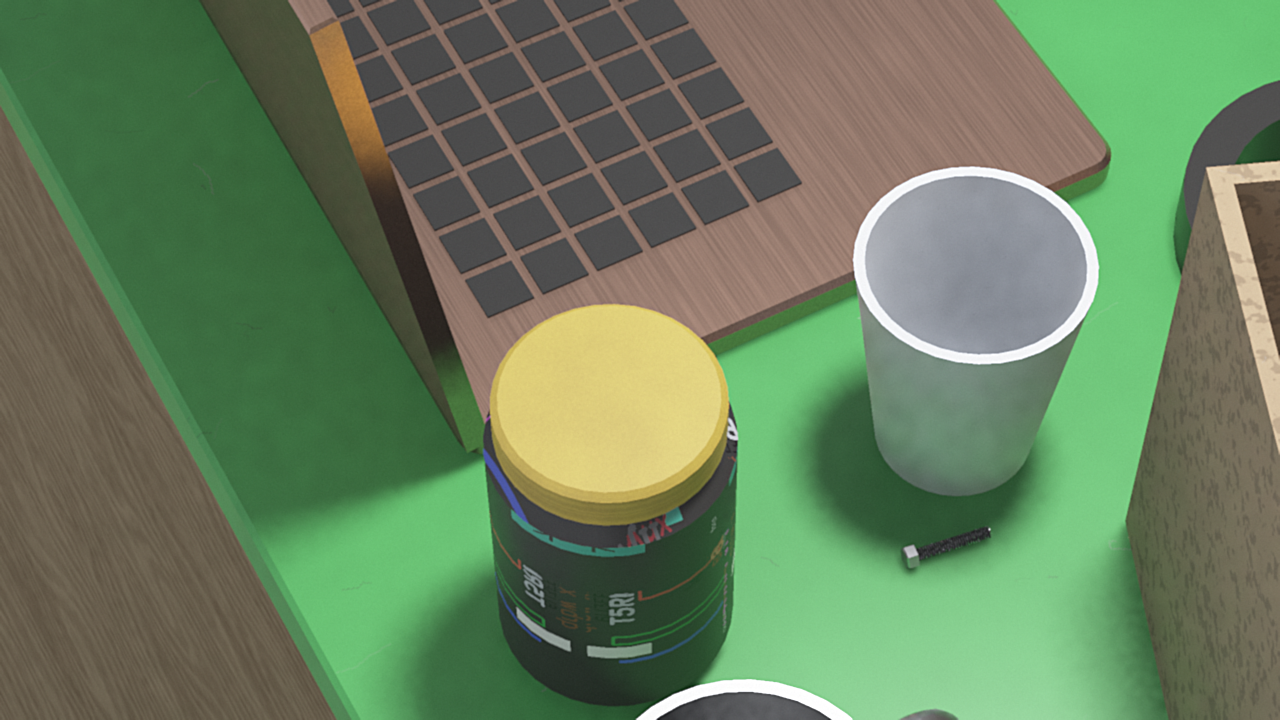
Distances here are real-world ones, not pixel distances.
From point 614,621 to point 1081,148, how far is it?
250 mm

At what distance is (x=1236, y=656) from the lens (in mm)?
781

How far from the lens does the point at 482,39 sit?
1001mm

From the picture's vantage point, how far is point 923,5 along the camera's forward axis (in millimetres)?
1009

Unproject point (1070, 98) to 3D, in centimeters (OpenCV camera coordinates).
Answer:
(13.9, -8.5, 98.6)

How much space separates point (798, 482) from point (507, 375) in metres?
0.145

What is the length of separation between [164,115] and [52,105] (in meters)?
0.038

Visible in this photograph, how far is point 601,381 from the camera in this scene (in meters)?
0.802

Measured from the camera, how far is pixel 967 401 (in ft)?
2.819

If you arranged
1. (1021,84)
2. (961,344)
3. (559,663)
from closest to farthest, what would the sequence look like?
(559,663) → (961,344) → (1021,84)

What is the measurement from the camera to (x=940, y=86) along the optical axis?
98.9cm

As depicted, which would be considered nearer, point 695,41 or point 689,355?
point 689,355

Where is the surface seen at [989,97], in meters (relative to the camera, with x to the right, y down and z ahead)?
(0.113, -0.085, 0.986)

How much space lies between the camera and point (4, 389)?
2059mm

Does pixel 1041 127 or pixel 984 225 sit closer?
pixel 984 225

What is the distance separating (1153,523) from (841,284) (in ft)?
0.440

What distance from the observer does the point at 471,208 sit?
3.155ft

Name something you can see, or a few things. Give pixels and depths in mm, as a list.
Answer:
- bolt (942, 546): 899 mm
- jar (612, 503): 784 mm
